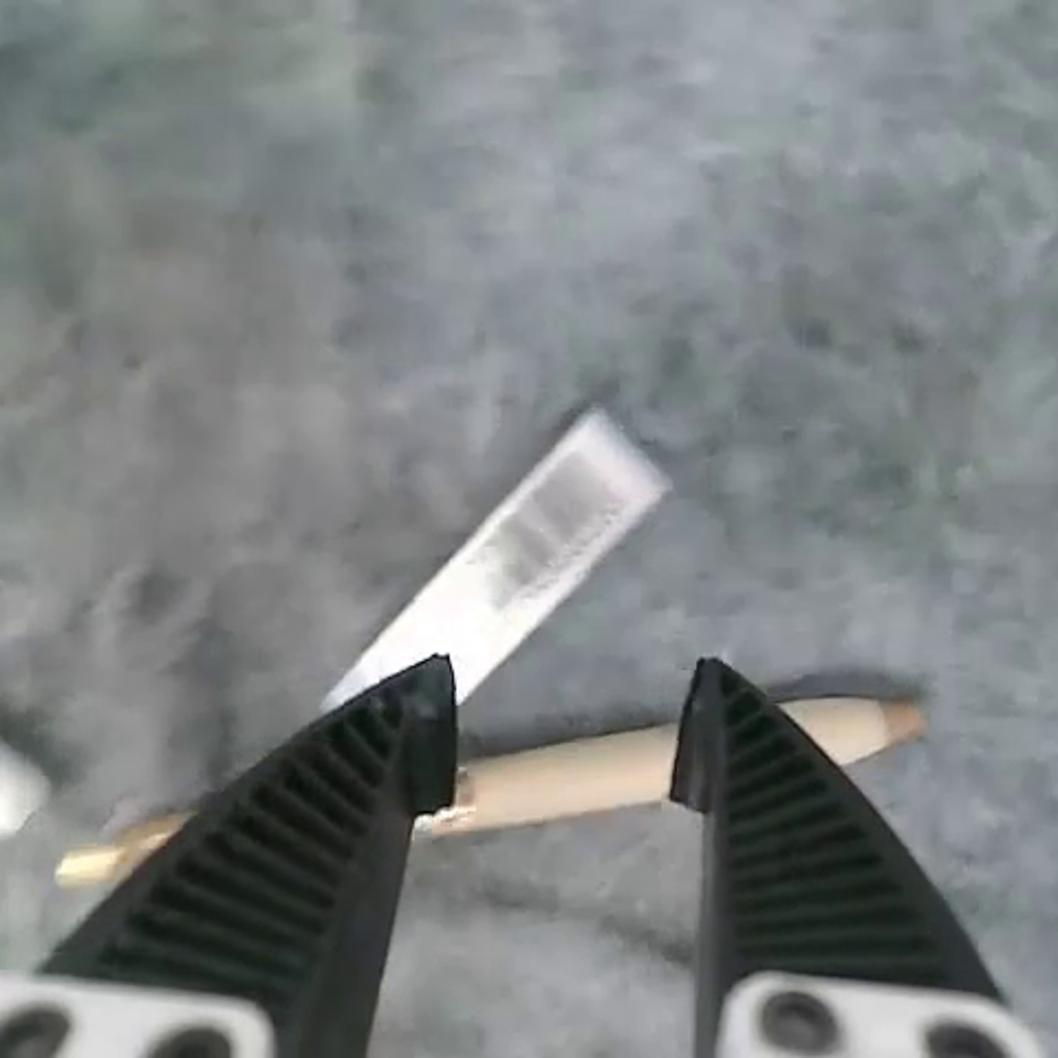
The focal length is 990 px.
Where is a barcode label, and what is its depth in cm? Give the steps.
Location: (591, 490)
Edge pixels: (457, 553), (535, 627)
Span in the image = √((535 - 457)² + (627 - 553)²) = 108 px
True span ≈ 1.7 cm
Depth = focal length × true span / span in the image = 990 × 1.7 / 108 = 15.6 cm
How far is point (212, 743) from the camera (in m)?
0.17
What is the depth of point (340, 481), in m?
0.16
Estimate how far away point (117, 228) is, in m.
0.16
